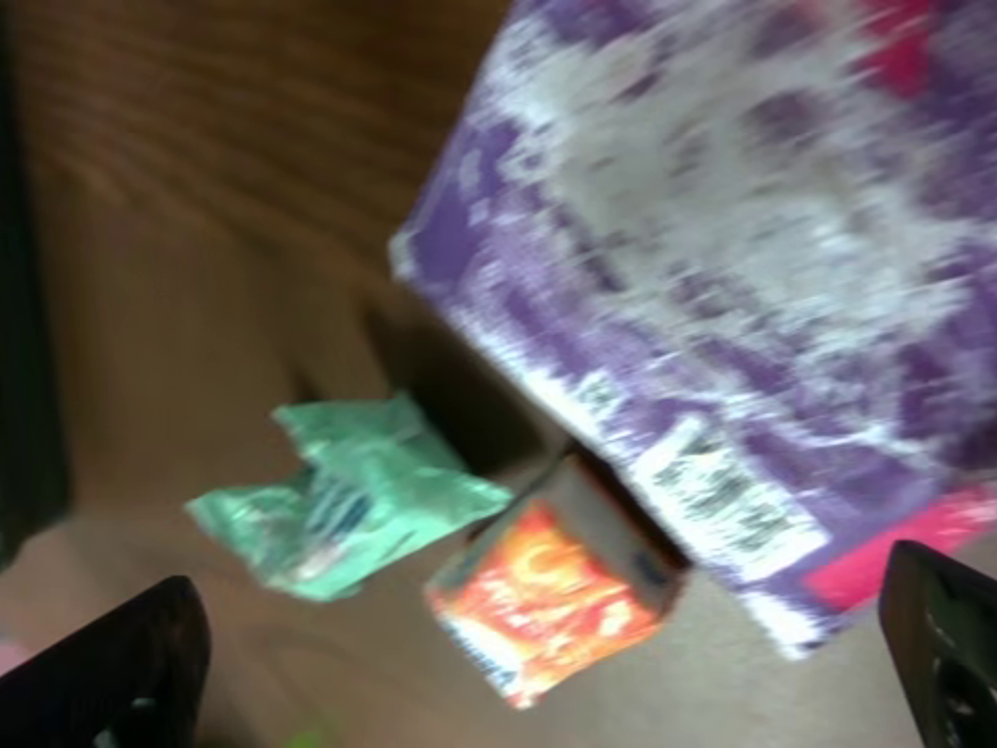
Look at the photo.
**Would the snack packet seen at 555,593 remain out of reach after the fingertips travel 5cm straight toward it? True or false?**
true

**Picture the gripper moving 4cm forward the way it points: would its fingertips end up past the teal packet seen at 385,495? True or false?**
false

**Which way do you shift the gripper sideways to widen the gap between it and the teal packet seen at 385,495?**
right

